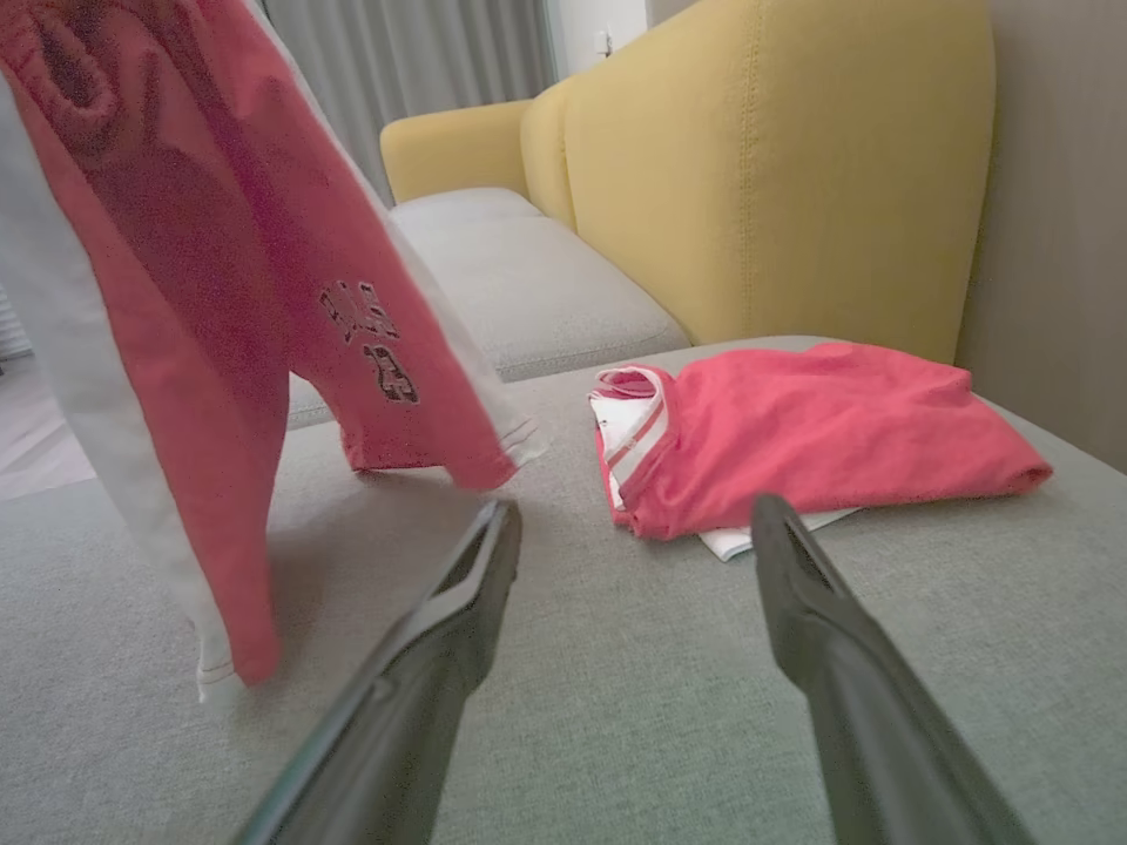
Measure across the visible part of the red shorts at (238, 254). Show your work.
True size ≈ 11.4 cm
Edges: (37, 356), (371, 187)
Apparent size = sqrt((371 - 37)^2 + (356 - 187)^2) = 374 px
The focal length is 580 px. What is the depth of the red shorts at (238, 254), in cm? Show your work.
Distance = focal length * true size / apparent size = 580 * 11.4 / 374 = 17.7 cm
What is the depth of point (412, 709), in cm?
6.6
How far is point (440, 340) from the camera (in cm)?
23.1
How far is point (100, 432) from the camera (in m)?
0.174
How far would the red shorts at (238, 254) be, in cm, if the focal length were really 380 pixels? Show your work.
Distance = focal length * true size / apparent size = 380 * 11.4 / 374 = 11.6 cm
